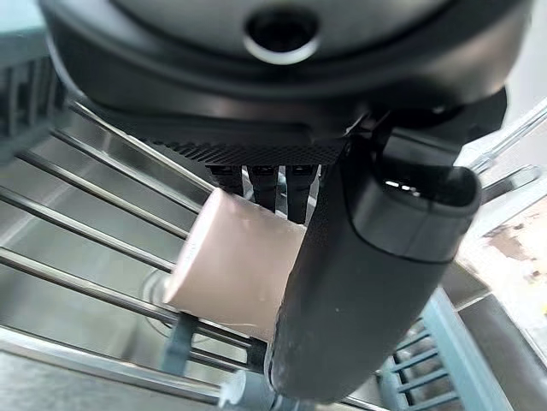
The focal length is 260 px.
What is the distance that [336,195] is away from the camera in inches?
2.88

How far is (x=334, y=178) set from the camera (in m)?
0.074

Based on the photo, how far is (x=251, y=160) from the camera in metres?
0.088

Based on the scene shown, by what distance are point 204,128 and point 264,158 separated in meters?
0.029

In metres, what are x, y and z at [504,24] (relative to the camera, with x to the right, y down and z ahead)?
(0.036, -0.032, 0.042)

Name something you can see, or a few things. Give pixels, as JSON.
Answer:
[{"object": "cup", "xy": [235, 270]}]

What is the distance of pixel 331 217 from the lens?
7.5 centimetres

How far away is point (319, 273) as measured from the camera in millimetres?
78

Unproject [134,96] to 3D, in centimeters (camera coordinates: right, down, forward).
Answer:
(-3.1, -2.4, 5.3)

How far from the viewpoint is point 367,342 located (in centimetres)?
8.3

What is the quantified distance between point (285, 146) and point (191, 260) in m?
0.086

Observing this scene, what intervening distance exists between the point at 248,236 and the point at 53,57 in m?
0.110

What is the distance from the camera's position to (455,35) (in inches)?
1.68

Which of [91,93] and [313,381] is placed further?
[313,381]

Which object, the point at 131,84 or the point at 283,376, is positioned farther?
the point at 283,376

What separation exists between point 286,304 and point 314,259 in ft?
0.089

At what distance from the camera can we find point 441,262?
67 millimetres

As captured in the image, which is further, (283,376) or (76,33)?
(283,376)
